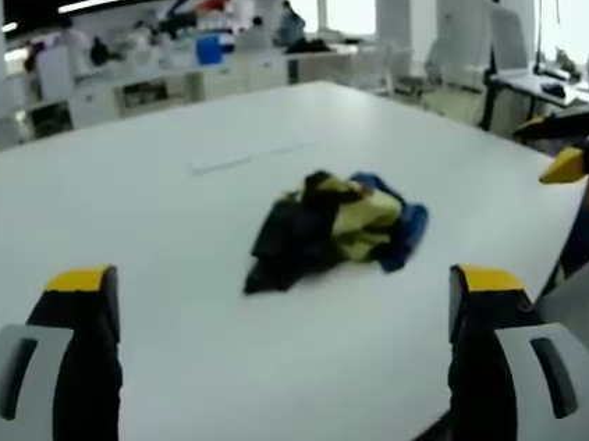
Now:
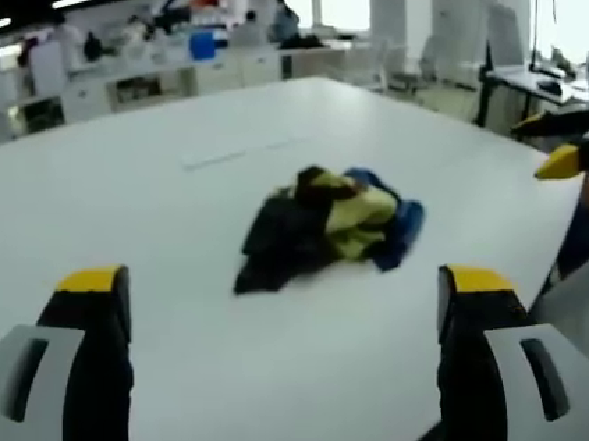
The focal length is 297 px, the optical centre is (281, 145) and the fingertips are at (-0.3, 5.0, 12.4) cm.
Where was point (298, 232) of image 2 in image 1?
[305, 235]
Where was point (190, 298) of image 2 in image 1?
[199, 298]
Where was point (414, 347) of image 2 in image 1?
[417, 347]
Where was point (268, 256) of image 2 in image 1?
[276, 258]
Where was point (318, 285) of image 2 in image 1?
[325, 286]
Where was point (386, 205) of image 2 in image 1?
[391, 208]
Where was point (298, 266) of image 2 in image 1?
[305, 267]
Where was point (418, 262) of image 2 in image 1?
[422, 263]
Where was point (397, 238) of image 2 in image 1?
[402, 240]
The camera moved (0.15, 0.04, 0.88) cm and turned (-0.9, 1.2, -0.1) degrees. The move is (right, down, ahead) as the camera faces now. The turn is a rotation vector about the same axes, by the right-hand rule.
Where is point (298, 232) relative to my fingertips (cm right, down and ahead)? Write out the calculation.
Match in image 1: (305, 235)
Lens distortion: small
With the camera's turn undone = (305, 235) rotated by (0.9, -1.2, 0.1) degrees = (299, 230)
Shift in y = 230 - 232 = -2 px, too small to triangulate
Depth: about 32.3 cm
Right of the camera: about 1.9 cm
Down from the camera: about 9.9 cm
From the fingertips = (right, down, depth) - fingertips = (1.9, 9.9, 32.3) - (-0.3, 5.0, 12.4) = (2.2, 4.9, 19.9) cm
Is that point where the fingertips would close? no
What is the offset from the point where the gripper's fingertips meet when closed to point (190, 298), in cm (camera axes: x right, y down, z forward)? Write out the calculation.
Match in image 1: (199, 298)
Lens distortion: too large to triangulate
Depth: about 28.4 cm
Right of the camera: about -10.1 cm
Down from the camera: about 16.9 cm
From the fingertips = (right, down, depth) - fingertips = (-10.1, 16.9, 28.4) - (-0.3, 5.0, 12.4) = (-9.8, 11.9, 16.0) cm
Is that point where the fingertips would close? no
